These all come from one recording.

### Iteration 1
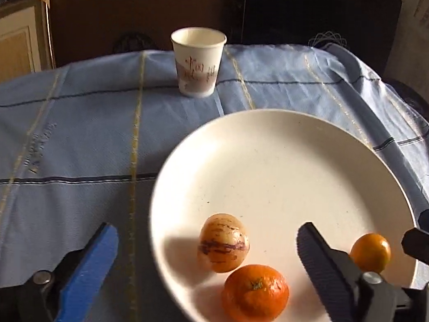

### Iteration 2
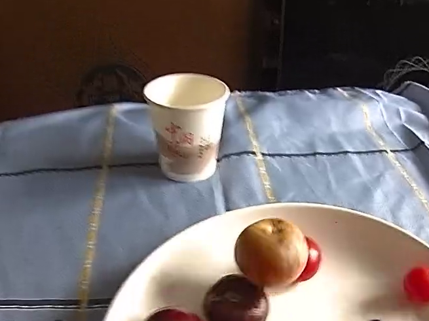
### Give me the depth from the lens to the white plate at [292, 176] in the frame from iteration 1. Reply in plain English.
258 millimetres, roughly.

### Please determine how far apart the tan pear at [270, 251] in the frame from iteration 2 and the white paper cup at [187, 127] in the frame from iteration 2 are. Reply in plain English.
That's roughly 145 millimetres.

